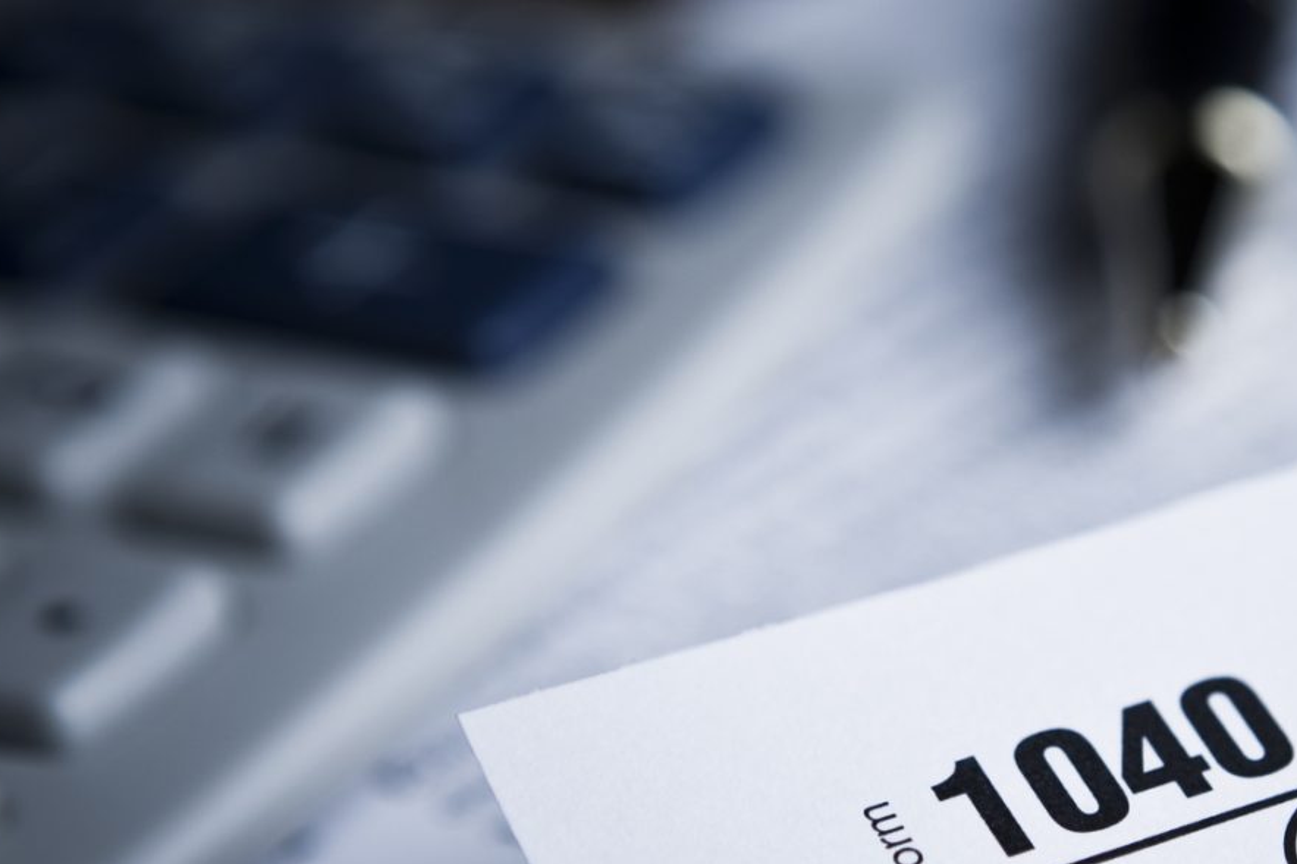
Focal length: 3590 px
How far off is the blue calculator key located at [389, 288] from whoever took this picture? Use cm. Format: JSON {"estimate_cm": 19.1}
